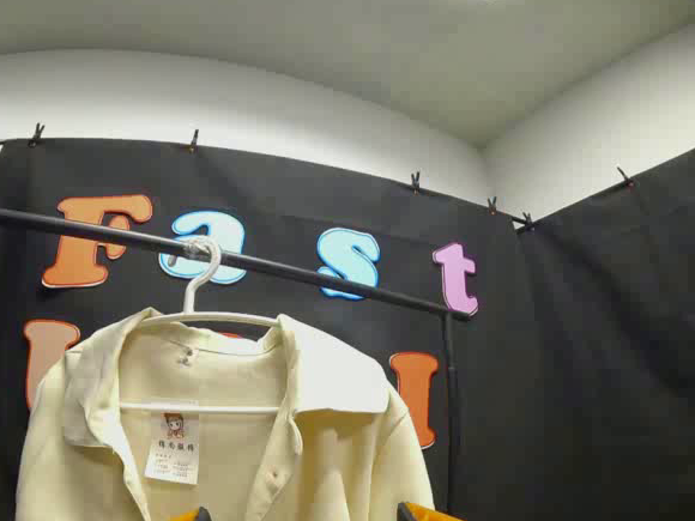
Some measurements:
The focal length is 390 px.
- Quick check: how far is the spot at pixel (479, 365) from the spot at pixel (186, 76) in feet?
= 7.6
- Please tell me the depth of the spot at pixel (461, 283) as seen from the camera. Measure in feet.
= 4.2
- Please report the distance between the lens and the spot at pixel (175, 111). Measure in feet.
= 6.1
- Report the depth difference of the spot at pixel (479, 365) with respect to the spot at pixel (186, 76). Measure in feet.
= -2.6
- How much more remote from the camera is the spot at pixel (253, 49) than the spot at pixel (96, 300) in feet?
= 4.5
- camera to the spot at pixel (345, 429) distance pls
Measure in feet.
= 0.9
